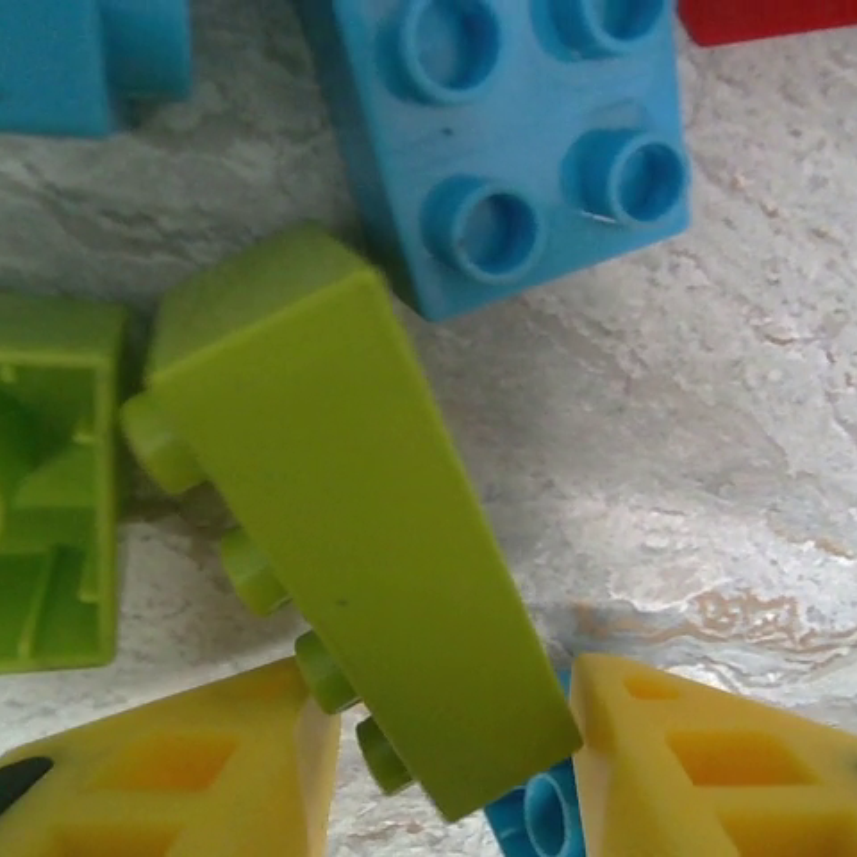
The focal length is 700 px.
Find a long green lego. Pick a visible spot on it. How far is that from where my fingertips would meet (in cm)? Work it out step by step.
Where the fingertips would meet: pixel (454, 693), depth ≈ 9.3 cm
Long green lego: pixel (349, 518), depth ≈ 6.1 cm
Forward = object depth - fingertip depth = 6.1 - 9.3 = -3.2 cm
Right of the fingertips ≈ -1.0 cm
Down from the fingertips ≈ -2.7 cm
Straight-line distance = √(forward² + right² + down²) = √((-3.2)² + (-1.0)² + (-2.7)²) = 4.3 cm
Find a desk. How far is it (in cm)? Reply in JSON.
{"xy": [793, 449], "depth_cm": 12.1}
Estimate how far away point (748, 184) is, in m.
0.098
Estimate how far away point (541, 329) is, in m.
0.096
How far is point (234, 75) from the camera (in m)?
0.073
